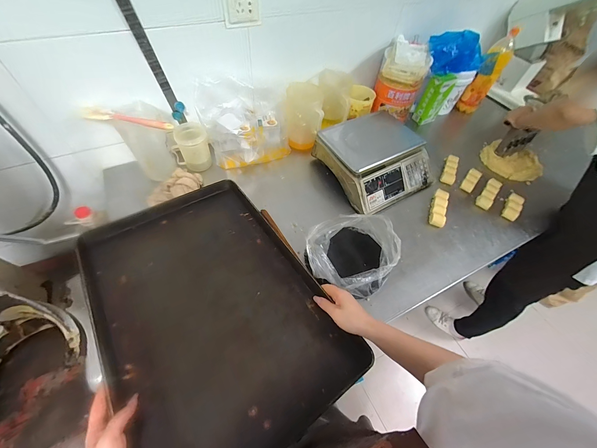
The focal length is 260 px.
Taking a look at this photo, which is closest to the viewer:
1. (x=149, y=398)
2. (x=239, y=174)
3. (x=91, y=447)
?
(x=91, y=447)

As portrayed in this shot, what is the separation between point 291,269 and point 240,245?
0.143 metres

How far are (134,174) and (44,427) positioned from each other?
788 millimetres

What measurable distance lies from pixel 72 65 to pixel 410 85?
105.6 cm

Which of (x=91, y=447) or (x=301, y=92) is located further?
(x=301, y=92)

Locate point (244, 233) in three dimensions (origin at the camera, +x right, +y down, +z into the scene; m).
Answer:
(-0.140, 0.024, 0.661)

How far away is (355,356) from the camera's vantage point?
0.477 meters

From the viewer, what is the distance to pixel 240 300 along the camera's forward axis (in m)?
0.547

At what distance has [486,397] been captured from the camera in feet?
0.864

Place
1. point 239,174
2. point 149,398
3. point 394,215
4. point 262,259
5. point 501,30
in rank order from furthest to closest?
point 501,30 → point 239,174 → point 394,215 → point 262,259 → point 149,398

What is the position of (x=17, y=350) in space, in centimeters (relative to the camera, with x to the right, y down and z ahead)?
(-89.7, 40.4, 81.7)

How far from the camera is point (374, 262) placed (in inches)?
27.80

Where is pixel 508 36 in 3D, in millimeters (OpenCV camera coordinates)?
(803, -717, 981)

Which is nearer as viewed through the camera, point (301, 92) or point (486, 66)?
point (301, 92)

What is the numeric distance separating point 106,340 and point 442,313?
1638 millimetres

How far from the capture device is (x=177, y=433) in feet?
1.302

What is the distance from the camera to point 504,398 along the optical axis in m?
0.249

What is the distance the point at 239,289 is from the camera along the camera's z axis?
22.19 inches

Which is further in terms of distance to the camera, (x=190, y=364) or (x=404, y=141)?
(x=404, y=141)

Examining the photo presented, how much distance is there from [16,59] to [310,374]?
0.968 metres

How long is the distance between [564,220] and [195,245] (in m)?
1.171

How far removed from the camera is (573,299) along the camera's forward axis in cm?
175.3

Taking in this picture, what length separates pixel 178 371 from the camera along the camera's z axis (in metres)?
0.454
